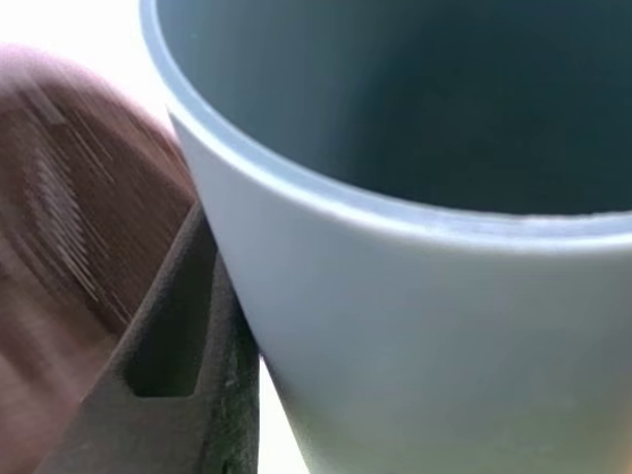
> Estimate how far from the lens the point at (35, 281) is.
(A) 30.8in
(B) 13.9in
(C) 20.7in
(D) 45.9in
(B)
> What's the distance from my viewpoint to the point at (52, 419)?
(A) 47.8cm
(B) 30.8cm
(B)
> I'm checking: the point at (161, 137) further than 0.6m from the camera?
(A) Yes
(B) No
(B)
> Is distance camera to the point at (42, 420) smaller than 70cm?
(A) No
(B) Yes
(B)
